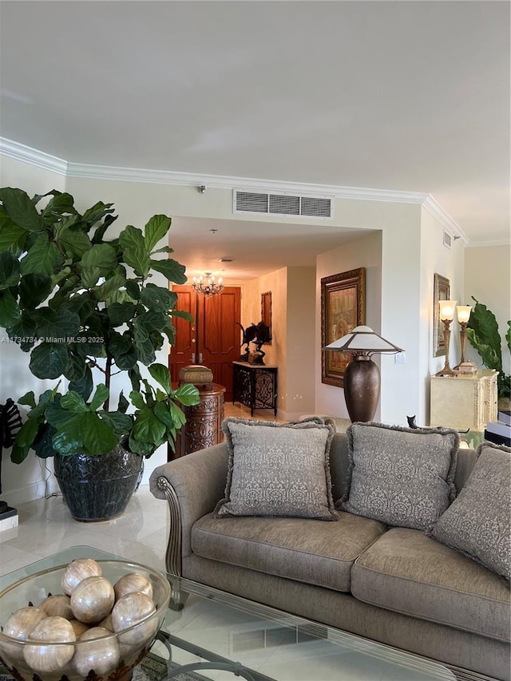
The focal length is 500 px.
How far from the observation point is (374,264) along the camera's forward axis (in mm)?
4969

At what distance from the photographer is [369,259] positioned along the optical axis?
5055 millimetres

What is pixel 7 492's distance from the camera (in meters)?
3.77

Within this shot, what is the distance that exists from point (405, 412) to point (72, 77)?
3.95 meters

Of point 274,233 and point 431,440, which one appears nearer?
point 431,440

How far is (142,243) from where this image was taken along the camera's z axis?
10.7ft

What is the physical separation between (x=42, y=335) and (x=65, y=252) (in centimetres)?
58

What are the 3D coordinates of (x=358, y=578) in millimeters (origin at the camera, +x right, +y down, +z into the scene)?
(390, 898, 1877)

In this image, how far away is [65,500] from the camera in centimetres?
358

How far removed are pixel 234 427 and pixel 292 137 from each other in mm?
2133

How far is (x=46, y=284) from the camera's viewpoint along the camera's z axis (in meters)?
3.01

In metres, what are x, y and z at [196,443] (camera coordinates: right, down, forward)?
(-0.55, 0.96, 4.62)

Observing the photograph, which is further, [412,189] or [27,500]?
[412,189]

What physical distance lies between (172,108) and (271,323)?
216 inches

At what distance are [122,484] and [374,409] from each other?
5.94 ft

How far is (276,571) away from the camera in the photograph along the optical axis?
2059 mm

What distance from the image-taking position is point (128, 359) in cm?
333

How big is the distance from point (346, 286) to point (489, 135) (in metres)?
2.28

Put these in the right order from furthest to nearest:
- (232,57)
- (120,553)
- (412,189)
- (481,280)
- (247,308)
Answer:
(247,308) > (481,280) > (412,189) > (120,553) > (232,57)

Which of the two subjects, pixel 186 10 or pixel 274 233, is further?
pixel 274 233

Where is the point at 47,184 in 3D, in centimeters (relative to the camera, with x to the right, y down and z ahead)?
(-167, -125, 399)

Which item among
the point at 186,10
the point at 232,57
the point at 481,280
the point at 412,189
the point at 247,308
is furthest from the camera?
the point at 247,308

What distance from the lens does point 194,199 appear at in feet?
14.5
